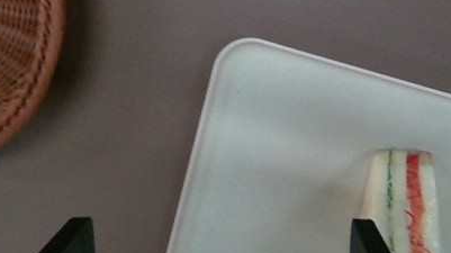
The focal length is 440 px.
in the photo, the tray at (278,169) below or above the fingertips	Above.
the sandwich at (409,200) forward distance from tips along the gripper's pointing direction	17.4 centimetres.
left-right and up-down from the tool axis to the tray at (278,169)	Right: 3.2 centimetres, then down: 6.3 centimetres.
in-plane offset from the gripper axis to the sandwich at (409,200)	Right: 13.4 centimetres, then down: 7.0 centimetres.
